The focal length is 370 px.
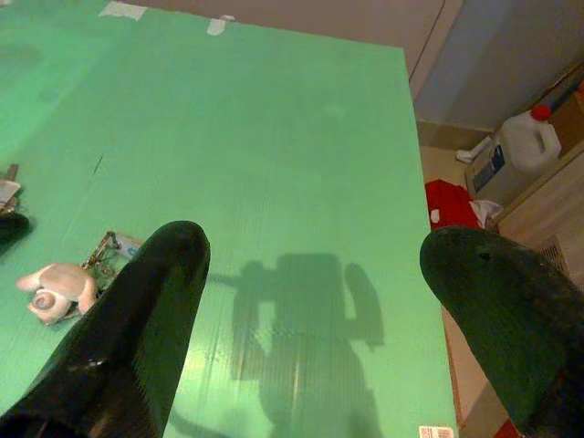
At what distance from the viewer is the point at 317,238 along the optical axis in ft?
0.931

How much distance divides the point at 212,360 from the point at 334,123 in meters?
0.244

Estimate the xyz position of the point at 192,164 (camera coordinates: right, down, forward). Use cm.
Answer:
(-8.3, -4.3, 31.0)

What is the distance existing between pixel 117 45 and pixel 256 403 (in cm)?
38.5

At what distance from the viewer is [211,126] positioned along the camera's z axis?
1.113 ft

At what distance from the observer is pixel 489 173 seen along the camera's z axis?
0.882m

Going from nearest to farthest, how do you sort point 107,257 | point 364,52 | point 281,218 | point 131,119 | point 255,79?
point 107,257 → point 281,218 → point 131,119 → point 255,79 → point 364,52

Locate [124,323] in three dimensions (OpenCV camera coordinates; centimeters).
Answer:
(-2.8, 1.8, 6.1)

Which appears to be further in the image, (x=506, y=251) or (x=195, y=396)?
(x=195, y=396)

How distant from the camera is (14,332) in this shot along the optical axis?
0.217m

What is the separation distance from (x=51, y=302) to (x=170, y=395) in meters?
0.175

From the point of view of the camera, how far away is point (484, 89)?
0.891 m

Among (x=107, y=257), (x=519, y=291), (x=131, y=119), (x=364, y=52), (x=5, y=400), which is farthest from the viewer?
(x=364, y=52)

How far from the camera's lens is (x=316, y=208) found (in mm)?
300

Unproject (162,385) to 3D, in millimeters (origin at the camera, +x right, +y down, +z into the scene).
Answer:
(-26, 34, 73)

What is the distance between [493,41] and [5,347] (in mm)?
964

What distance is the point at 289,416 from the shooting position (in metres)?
0.214

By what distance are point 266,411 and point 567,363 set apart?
0.190 m

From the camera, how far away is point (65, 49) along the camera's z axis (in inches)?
14.96

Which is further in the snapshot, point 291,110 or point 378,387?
point 291,110

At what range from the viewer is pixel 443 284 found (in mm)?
93

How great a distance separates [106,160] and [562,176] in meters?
0.774

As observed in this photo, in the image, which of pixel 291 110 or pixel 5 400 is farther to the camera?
pixel 291 110
